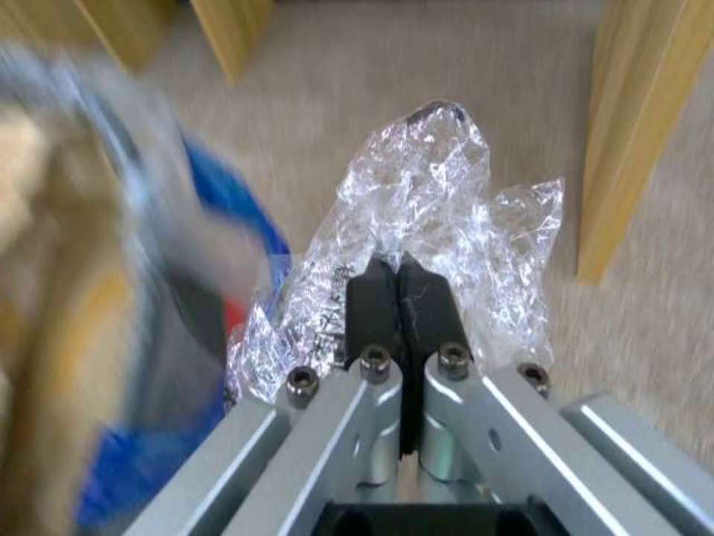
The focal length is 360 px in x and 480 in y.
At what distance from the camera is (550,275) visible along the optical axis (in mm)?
453

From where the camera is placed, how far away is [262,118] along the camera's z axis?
2.374ft

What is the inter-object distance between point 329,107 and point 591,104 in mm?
428

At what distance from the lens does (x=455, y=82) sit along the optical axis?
637mm

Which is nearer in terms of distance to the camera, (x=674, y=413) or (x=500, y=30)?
(x=674, y=413)

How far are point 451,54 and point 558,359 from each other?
454 mm

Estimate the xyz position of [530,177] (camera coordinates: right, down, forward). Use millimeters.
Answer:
(246, -96, 521)

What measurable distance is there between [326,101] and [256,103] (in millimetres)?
159

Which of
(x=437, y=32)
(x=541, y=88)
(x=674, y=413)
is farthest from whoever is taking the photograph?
(x=437, y=32)

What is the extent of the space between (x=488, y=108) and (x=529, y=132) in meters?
0.07

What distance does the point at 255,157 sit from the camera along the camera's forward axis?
68.0cm

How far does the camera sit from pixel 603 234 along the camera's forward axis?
1.285 feet

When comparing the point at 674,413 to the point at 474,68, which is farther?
the point at 474,68

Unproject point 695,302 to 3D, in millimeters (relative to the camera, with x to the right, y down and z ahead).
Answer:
(375, 30, 404)

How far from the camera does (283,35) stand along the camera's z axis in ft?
2.72

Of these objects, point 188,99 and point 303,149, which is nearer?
point 303,149

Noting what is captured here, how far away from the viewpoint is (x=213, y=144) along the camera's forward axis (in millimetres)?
728

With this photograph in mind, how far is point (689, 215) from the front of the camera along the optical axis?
447mm

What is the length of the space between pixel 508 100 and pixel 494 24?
15.7cm

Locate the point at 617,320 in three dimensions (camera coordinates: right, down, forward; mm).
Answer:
(298, 46, 416)

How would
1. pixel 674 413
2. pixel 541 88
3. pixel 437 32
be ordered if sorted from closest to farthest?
pixel 674 413 → pixel 541 88 → pixel 437 32

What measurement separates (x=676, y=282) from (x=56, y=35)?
1.39 meters

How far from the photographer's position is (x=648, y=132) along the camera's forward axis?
0.992ft
